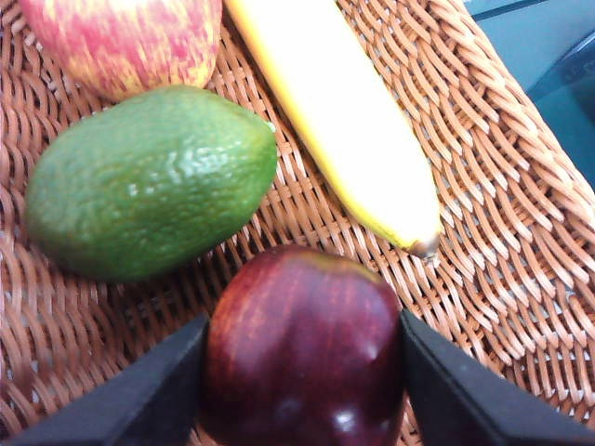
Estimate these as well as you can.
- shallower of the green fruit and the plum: the plum
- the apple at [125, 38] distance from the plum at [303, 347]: 11.4 centimeters
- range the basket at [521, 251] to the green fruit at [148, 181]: 13.1 centimeters
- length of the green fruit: 8.3 centimeters
